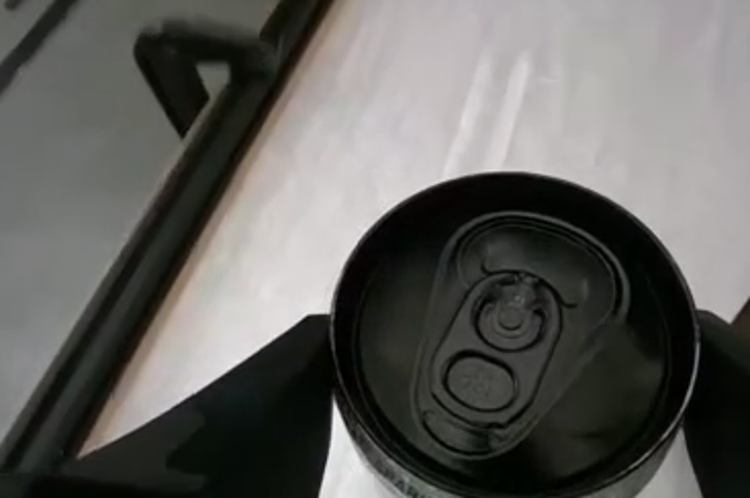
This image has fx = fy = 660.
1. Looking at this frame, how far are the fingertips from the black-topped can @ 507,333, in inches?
0.4
